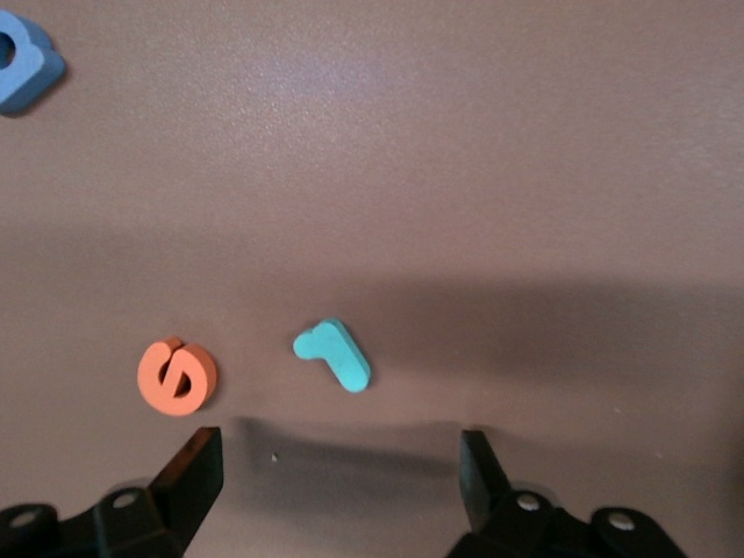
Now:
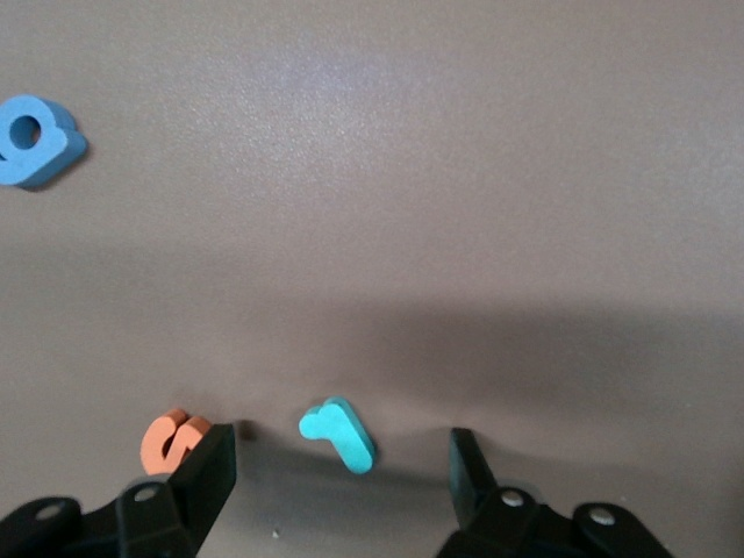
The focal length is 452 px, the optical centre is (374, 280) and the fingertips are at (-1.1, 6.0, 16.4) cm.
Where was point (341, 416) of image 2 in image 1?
[335, 335]
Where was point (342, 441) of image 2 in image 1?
[337, 359]
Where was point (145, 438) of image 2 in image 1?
[141, 365]
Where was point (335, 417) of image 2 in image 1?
[329, 336]
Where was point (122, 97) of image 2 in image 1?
[100, 13]
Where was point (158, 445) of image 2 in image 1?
[154, 372]
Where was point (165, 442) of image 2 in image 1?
[161, 368]
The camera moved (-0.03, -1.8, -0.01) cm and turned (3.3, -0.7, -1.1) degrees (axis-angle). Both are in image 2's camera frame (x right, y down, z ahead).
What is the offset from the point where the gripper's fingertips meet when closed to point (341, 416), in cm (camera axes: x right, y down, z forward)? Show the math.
Same point in image 1: (335, 335)
Lens distortion: small
Corrected for the turn = (335, 335) rotated by (-3.3, 0.7, 1.1) degrees = (339, 361)
Shift in y = 361 - 416 = -55 px
Pixels from centre = 361 - 280 = 81 px
Depth = (focal length × move down - pixels from centre × move ahead) / shift = (452 × (-1.8) - 81 × (-0.01)) / (-55) = (-813.6 - (-0.81)) / (-55) = -812.79 / (-55) = 14.8 cm
Right of the camera = (x - centre x) × depth / focal length = (341 - 374) × 14.8 / 452 = -1.1 cm
Down from the camera = (y - centre y) × depth / focal length = (416 - 280) × 14.8 / 452 = 4.5 cm
From the fingertips = (right, down, depth) - fingertips = (-1.1, 4.5, 14.8) - (-1.1, 6.0, 16.4) = (0.0, -1.5, -1.6) cm
Would closing now pinch that exact spot? maybe
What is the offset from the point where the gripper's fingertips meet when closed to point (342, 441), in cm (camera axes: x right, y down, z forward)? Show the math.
Same point in image 1: (337, 359)
Lens distortion: small
Corrected for the turn = (337, 359) rotated by (-3.3, 0.7, 1.1) degrees = (340, 385)
Shift in y = 385 - 441 = -56 px
Pixels from centre = 385 - 280 = 105 px
Depth = (focal length × move down - pixels from centre × move ahead) / shift = (452 × (-1.8) - 105 × (-0.01)) / (-56) = (-813.6 - (-1.05)) / (-56) = -812.55 / (-56) = 14.5 cm
Right of the camera = (x - centre x) × depth / focal length = (342 - 374) × 14.5 / 452 = -1.0 cm
Down from the camera = (y - centre y) × depth / focal length = (441 - 280) × 14.5 / 452 = 5.2 cm
From the fingertips = (right, down, depth) - fingertips = (-1.0, 5.2, 14.5) - (-1.1, 6.0, 16.4) = (0.1, -0.8, -1.9) cm
Would closing now pinch that exact spot? maybe
